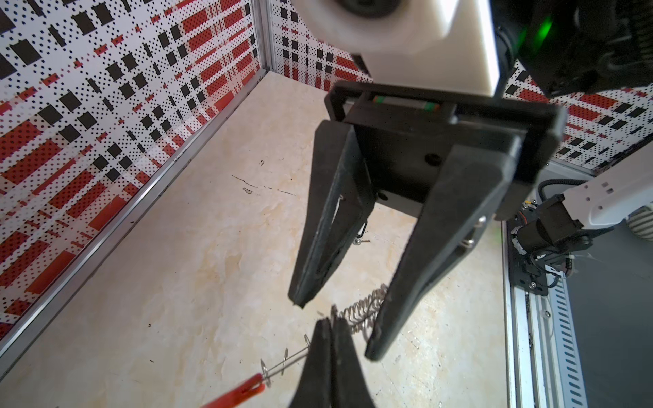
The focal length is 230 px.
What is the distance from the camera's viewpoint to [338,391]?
61 mm

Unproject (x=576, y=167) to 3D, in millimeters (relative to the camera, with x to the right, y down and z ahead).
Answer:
(694, -91, 650)

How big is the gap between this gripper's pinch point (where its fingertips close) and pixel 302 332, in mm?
325

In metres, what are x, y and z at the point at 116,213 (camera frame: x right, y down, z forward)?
(-0.431, 0.022, 0.460)

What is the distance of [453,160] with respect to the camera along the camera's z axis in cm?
8.2

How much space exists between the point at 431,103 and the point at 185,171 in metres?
0.536

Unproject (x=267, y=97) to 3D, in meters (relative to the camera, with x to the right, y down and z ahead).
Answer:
(-0.176, -0.269, 0.634)

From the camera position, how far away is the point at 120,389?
320mm

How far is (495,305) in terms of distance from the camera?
44.1cm

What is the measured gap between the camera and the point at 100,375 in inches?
12.80

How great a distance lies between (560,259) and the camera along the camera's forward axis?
43.0 cm

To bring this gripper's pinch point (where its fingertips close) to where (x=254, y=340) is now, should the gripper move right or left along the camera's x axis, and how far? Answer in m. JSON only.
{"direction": "left", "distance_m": 0.121}

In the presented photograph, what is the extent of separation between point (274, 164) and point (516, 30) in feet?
1.539

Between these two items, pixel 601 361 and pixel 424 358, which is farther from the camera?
pixel 601 361

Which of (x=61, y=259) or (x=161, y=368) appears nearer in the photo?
(x=161, y=368)

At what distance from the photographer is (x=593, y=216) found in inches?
13.36

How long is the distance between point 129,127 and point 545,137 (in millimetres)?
588

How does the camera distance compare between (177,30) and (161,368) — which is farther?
(177,30)

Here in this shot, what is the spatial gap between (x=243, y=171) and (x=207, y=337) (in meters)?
0.303

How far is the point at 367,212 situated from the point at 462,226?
0.065 meters

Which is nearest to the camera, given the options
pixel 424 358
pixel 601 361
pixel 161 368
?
pixel 161 368

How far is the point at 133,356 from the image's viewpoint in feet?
1.110

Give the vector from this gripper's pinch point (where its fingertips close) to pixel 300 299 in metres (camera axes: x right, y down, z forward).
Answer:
(-0.013, -0.011, 0.007)

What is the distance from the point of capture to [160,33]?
0.421m

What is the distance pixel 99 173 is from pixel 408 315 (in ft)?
1.851

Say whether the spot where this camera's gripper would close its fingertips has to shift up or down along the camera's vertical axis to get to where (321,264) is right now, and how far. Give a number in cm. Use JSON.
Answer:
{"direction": "up", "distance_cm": 2.2}

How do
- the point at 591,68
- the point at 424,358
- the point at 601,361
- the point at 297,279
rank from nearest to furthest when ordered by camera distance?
the point at 297,279, the point at 591,68, the point at 424,358, the point at 601,361
